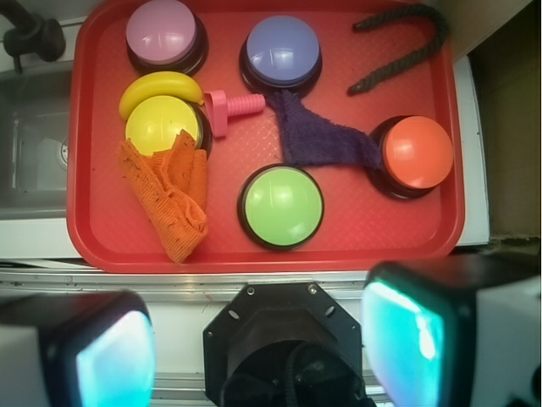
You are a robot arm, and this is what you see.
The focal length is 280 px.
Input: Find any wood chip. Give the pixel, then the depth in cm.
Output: No wood chip in view, so I can't say.
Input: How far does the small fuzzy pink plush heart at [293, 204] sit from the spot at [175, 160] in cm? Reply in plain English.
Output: This photo doesn't show any small fuzzy pink plush heart.
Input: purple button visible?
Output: Yes.
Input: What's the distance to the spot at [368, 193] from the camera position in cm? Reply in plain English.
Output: Roughly 29.1 centimeters from the viewpoint.
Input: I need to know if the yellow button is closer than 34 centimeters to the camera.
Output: Yes.
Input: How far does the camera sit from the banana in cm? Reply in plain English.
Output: It's roughly 26.5 centimeters from the lens.
